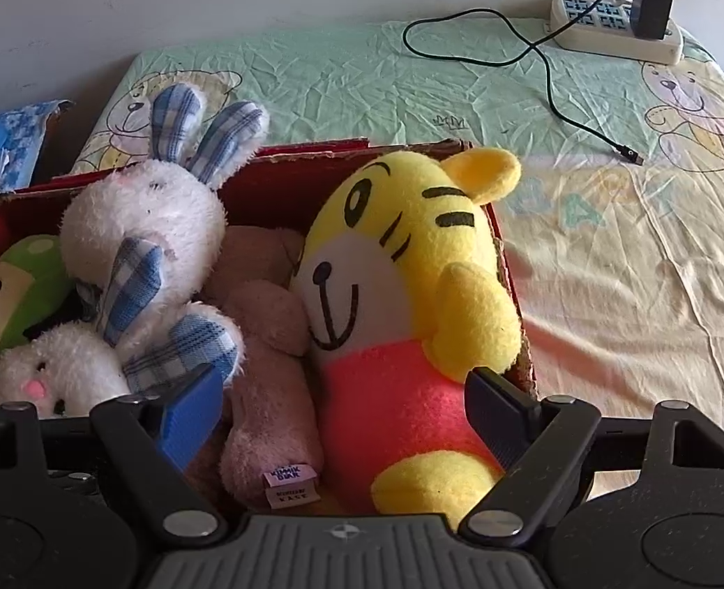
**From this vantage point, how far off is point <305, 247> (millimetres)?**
Looks like 247 millimetres.

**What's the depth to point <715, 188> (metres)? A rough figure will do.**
Close to 0.40 metres.

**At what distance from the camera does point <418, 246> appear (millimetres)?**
Looks like 192 millimetres.

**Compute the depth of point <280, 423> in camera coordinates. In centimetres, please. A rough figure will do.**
The camera is 20 centimetres from point <280, 423>.

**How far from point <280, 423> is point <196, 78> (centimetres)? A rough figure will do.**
Somewhere around 47 centimetres.

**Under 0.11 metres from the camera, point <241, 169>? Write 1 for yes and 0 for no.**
0

